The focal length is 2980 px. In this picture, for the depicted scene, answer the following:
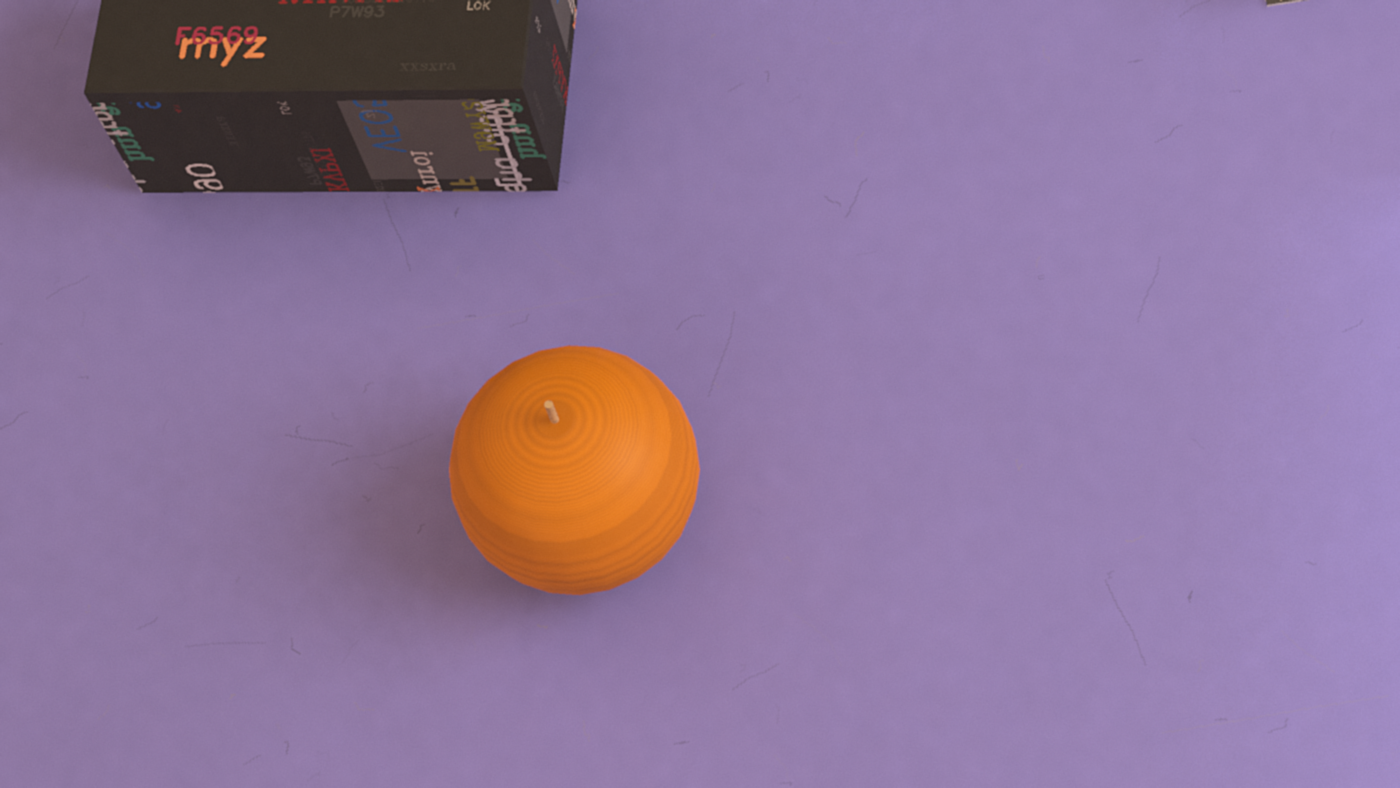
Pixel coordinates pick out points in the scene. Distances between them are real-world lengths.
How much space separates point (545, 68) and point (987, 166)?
147 millimetres

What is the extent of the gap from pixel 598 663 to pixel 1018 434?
5.82 inches

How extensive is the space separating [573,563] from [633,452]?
3.7 centimetres

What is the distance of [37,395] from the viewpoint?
97.4cm

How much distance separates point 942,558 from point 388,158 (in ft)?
0.740

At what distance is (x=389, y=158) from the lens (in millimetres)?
971

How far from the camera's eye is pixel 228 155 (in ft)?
3.203

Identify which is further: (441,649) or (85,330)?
(85,330)

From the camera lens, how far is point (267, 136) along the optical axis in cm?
96.3

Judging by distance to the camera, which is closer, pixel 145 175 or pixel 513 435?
pixel 513 435

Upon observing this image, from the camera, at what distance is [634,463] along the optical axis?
34.10 inches

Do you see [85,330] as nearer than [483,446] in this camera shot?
No

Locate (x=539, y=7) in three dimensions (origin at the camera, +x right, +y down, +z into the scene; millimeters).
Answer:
(-51, -123, 950)

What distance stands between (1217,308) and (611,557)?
0.692ft

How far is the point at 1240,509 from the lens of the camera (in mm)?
902

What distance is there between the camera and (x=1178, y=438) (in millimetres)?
915

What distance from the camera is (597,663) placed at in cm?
90.6

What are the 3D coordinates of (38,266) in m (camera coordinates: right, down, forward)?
(-0.221, -0.043, 0.996)

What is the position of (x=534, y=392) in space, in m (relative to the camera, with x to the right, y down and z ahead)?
(-0.049, 0.000, 0.873)

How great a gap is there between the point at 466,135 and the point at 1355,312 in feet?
0.938

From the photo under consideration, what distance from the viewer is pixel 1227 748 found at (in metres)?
0.869
